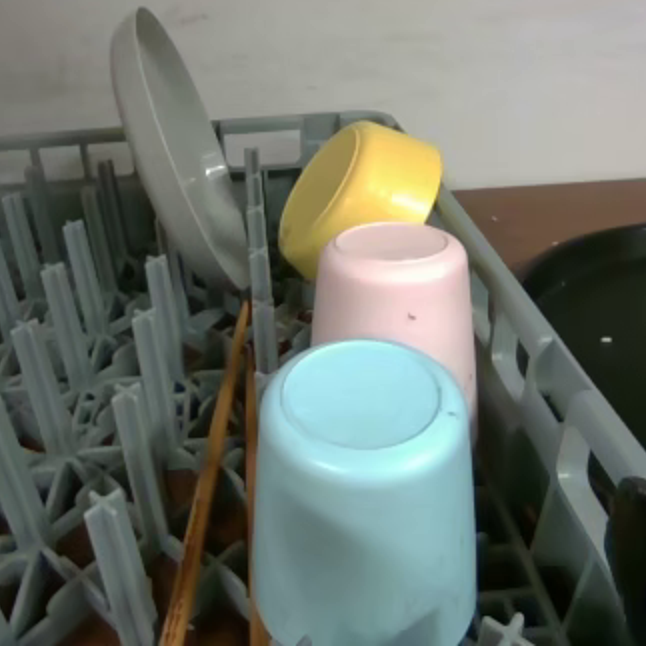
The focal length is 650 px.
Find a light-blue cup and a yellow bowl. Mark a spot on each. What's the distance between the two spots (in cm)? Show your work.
Light-blue cup: pixel (365, 573), depth ~ 16.5 cm
Yellow bowl: pixel (373, 173), depth ~ 36.2 cm
Gap across the image ~ 13.9 cm
Depth gap = 36.2 - 16.5 = 19.7 cm
Straight-line distance = sqrt(gap across the image**2 + depth gap**2) = sqrt(13.9**2 + 19.7**2) = 24.1 cm
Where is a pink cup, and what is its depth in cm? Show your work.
Pixel: (391, 295)
Opposite edges: (313, 328), (471, 328)
Size in the image = 471 - 313 = 158 px
True size ~ 6.0 cm
Depth = focal length * true size / size in the image = 650 * 6.0 / 158 = 24.7 cm
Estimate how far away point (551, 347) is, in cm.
24.2
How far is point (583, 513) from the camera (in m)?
0.217
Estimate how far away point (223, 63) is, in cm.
56.4
